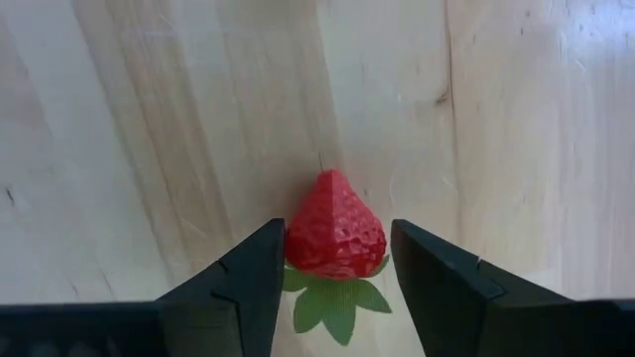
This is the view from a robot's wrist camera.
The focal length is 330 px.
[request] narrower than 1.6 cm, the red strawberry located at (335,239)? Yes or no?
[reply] no
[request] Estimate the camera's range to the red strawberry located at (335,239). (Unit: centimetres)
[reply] approximately 9.7 cm
